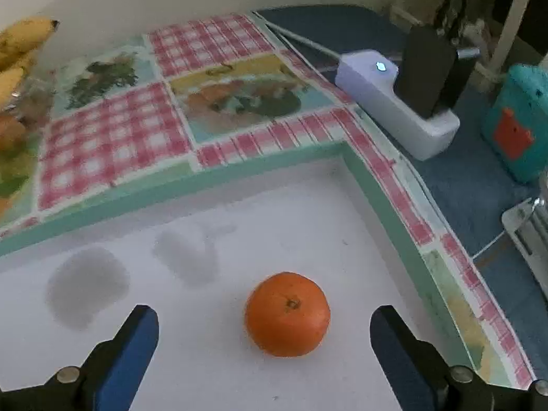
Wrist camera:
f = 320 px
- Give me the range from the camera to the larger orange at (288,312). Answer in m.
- Around 0.130 metres.
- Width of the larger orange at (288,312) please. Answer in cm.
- About 3.7 centimetres across.
